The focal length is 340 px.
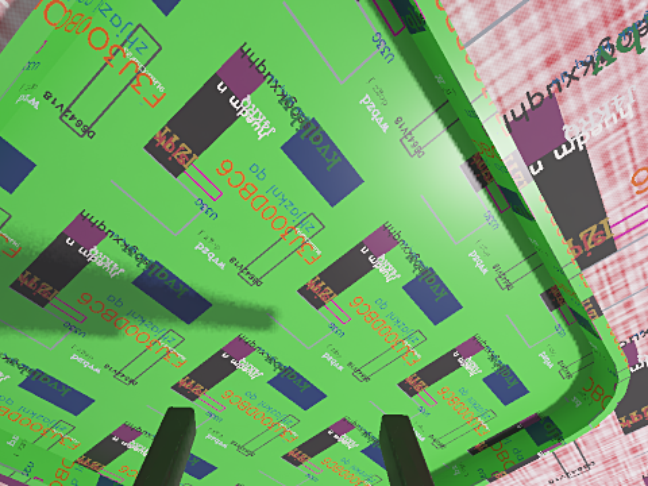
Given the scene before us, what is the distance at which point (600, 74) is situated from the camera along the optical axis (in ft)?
0.454

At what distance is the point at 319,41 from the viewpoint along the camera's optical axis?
0.370 feet

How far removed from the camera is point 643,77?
14.2 cm

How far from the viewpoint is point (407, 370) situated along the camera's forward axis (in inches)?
7.44

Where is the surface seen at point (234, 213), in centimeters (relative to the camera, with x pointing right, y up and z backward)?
(-3.6, 1.2, -13.4)

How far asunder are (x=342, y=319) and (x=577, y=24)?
143 mm

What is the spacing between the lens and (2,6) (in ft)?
0.311

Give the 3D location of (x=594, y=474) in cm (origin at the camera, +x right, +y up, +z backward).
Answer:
(19.8, -17.1, -27.4)

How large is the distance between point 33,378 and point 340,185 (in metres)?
0.172

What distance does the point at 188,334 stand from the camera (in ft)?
0.509

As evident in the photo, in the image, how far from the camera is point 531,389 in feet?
0.696

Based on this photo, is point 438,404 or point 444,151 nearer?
point 444,151

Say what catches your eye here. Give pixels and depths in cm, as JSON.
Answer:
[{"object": "tray", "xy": [230, 255], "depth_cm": 14.1}]

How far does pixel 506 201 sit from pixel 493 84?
1.89 inches

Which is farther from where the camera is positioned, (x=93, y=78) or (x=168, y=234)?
(x=168, y=234)

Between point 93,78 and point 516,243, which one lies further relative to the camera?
point 516,243

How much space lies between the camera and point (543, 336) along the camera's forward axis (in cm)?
19.4

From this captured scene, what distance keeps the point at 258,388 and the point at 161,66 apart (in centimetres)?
15.3
